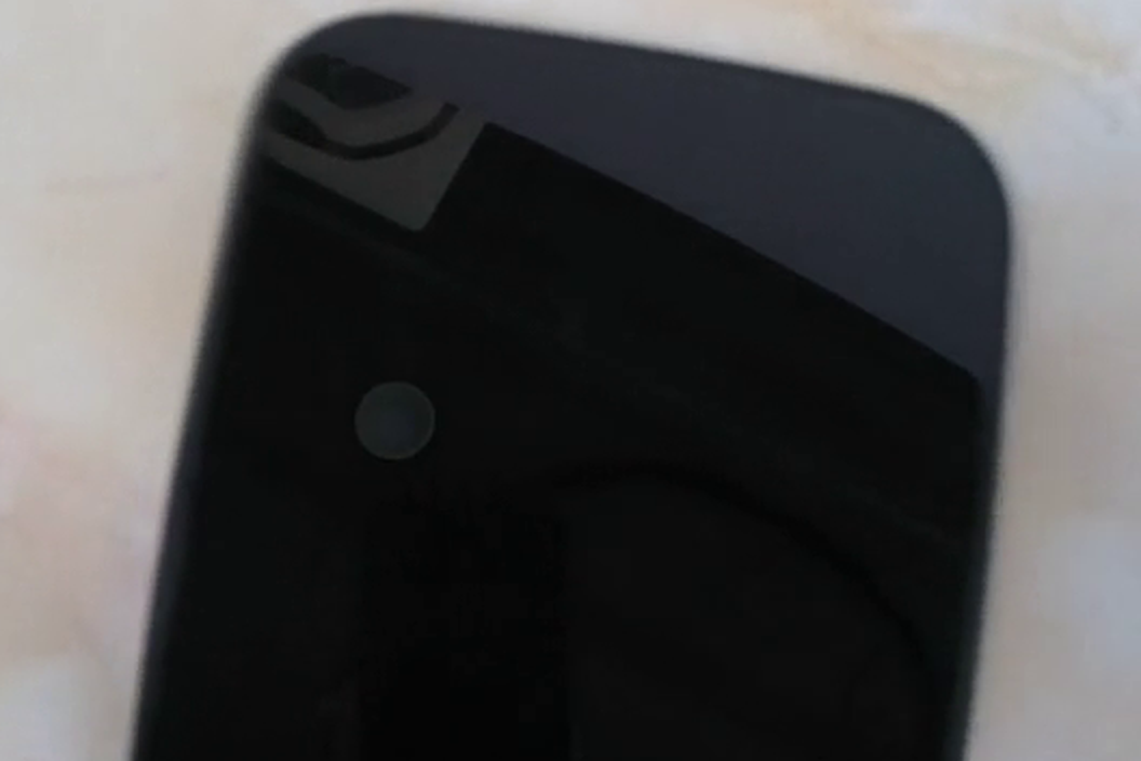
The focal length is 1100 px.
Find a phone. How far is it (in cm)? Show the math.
Location: (558, 675)
Endpoints: (173, 496), (979, 598)
Size in pixels = sqrt((979 - 173)^2 + (598 - 496)^2) = 812 px
Real size ≈ 7.4 cm
Depth = focal length * real size / size in pixels = 1100 * 7.4 / 812 = 10.0 cm
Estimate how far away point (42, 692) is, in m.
0.096
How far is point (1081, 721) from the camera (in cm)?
9.4
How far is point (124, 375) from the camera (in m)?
0.099
